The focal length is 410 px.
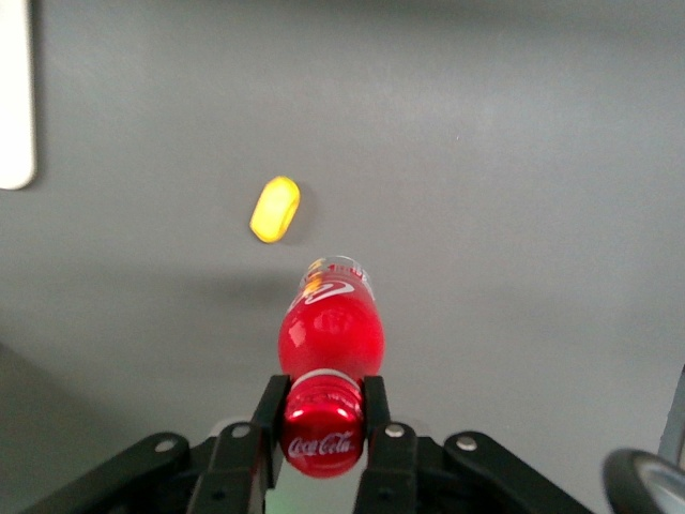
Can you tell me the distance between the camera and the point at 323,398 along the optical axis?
122 mm

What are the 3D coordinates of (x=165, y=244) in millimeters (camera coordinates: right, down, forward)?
(-239, -17, 539)

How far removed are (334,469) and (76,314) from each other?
0.570m

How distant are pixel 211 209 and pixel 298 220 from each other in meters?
0.112

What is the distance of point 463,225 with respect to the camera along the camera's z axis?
1.775 ft

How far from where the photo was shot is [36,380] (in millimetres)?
577

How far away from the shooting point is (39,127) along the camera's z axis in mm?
505

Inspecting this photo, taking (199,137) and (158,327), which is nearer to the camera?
(199,137)

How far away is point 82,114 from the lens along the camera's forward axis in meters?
0.503

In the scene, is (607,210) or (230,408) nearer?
(607,210)

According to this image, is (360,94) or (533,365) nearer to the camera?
(360,94)

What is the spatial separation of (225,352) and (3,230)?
0.327 m

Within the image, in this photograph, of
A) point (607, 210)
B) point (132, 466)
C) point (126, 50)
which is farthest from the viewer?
point (607, 210)

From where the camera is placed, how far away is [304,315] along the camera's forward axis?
179 millimetres

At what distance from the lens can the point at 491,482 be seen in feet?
0.288

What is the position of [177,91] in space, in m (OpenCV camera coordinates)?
(-0.208, -0.202, 0.499)

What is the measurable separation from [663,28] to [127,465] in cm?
67.5

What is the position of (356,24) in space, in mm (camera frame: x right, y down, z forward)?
(11, -278, 488)

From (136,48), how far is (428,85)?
1.162 feet

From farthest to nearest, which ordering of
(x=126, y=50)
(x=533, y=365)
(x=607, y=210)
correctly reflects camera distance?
(x=533, y=365) → (x=607, y=210) → (x=126, y=50)

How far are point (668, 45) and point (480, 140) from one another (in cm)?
25.3

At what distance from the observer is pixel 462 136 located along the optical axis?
51.7 cm

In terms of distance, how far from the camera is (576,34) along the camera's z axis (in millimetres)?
496
